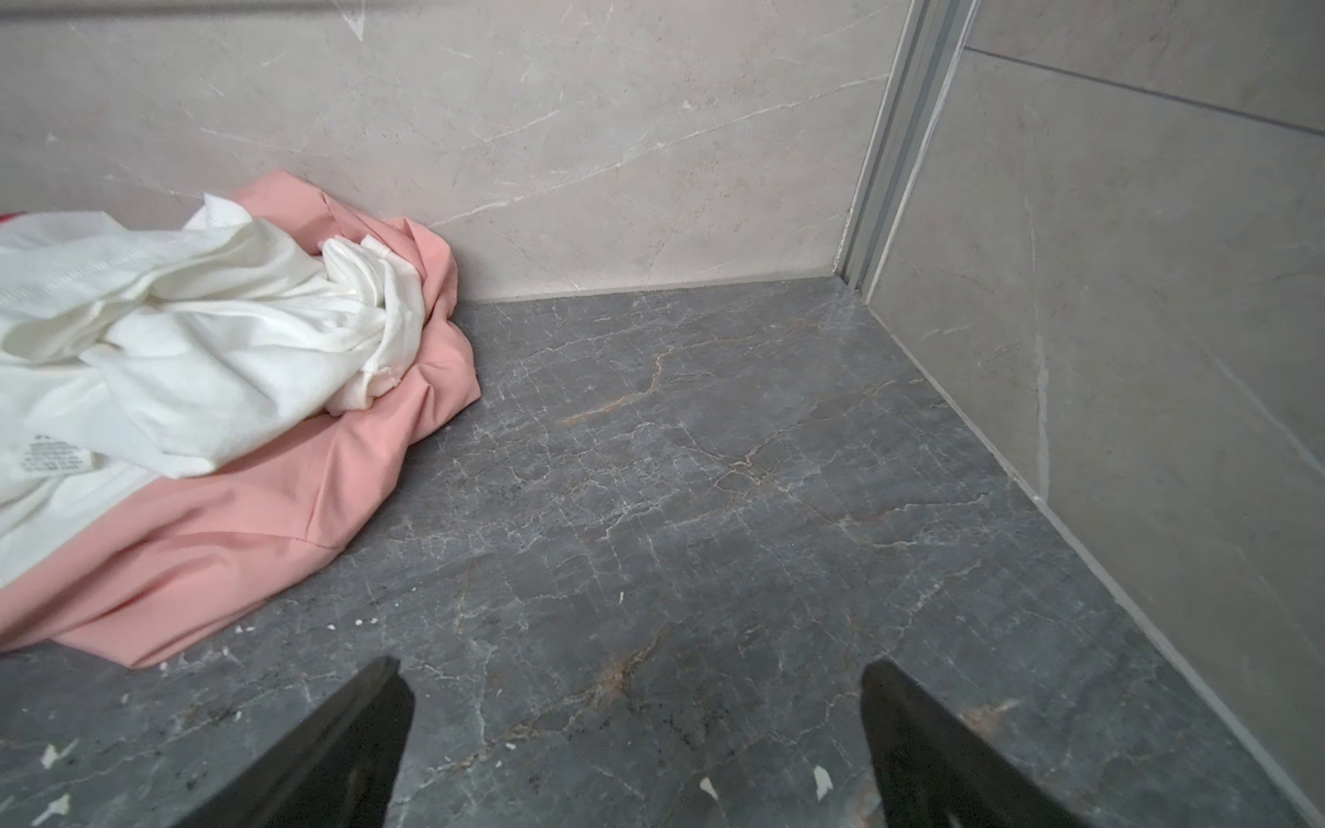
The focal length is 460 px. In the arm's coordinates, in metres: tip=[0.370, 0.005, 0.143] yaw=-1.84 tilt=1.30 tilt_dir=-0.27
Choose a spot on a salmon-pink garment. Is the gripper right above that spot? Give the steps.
Salmon-pink garment: at (288, 515)
Going straight down, the gripper lands at: (632, 816)
Gap right in the image ≈ -0.178 m
Gap up in the image ≈ 0.110 m
Image right, in the arm's axes = (cos(yaw), sin(yaw)) = (cos(-1.84), sin(-1.84)) = (-0.266, -0.964)
Image up, in the arm's axes = (-sin(yaw), cos(yaw)) = (0.964, -0.266)
Move = gap right * image right + gap up * image up = -0.178 * (-0.266, -0.964) + 0.110 * (0.964, -0.266) = (0.153, 0.142) m
Goal = tip + move = (0.370, 0.005) + (0.153, 0.142) = (0.523, 0.147) m
Length of the move = sqrt(0.153^2 + 0.142^2) = 0.209 m
Lined up (within 0.02 m)? 0.209 >= 0.02, so no
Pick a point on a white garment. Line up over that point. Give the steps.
White garment: at (181, 343)
Going straight down, the gripper lands at: (632, 816)
Gap right in the image ≈ -0.228 m
Gap up in the image ≈ 0.163 m
Image right, in the arm's axes = (cos(yaw), sin(yaw)) = (cos(-1.84), sin(-1.84)) = (-0.266, -0.964)
Image up, in the arm's axes = (-sin(yaw), cos(yaw)) = (0.964, -0.266)
Move = gap right * image right + gap up * image up = -0.228 * (-0.266, -0.964) + 0.163 * (0.964, -0.266) = (0.218, 0.176) m
Goal = tip + move = (0.370, 0.005) + (0.218, 0.176) = (0.588, 0.181) m
Length of the move = sqrt(0.218^2 + 0.176^2) = 0.280 m
Lined up already (within 0.02 m)? 0.280 >= 0.02, so no
